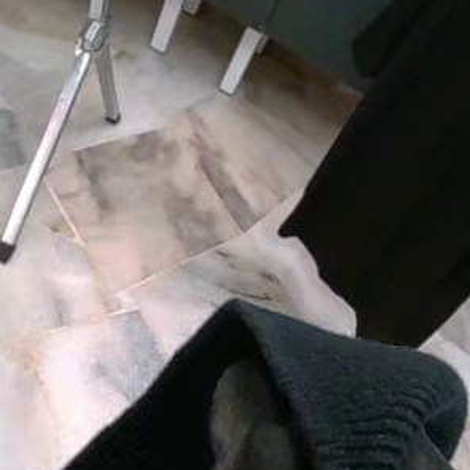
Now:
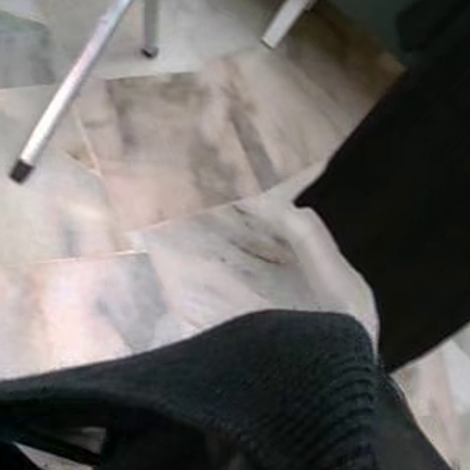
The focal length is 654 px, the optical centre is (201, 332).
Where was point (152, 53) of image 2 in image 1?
[115, 119]
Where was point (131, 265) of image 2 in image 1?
[124, 324]
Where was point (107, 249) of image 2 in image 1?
[98, 312]
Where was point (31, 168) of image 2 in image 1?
[13, 247]
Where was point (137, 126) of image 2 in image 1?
[111, 190]
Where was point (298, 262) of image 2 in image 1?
[287, 293]
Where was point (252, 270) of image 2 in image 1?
hidden
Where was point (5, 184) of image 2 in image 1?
out of view
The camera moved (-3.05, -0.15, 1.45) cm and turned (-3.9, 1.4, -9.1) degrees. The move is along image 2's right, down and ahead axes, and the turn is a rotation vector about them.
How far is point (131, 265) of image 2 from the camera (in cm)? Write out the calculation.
Same point in image 1: (124, 324)
Lens distortion: small
Corrected for the turn = (124, 324) rotated by (3.9, -1.4, 9.1) degrees = (113, 266)
Parallax in x = 113 - 131 = -18 px
Pixels from centre = 113 - 201 = -88 px
Depth = (focal length × move right - pixels from centre × move ahead) / parallax = (654 × (-3.05) - (-88) × 1.45) / (-18) = (-1994.7 - (-127.6)) / (-18) = -1867.1 / (-18) = 103.7 cm
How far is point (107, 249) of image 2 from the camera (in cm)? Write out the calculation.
Same point in image 1: (98, 312)
Lens distortion: small
Corrected for the turn = (98, 312) rotated by (3.9, -1.4, 9.1) degrees = (89, 250)
Parallax in x = 89 - 107 = -18 px
Pixels from centre = 89 - 201 = -112 px
Depth = (focal length × move right - pixels from centre × move ahead) / parallax = (654 × (-3.05) - (-112) × 1.45) / (-18) = (-1994.7 - (-162.4)) / (-18) = -1832.3 / (-18) = 101.8 cm
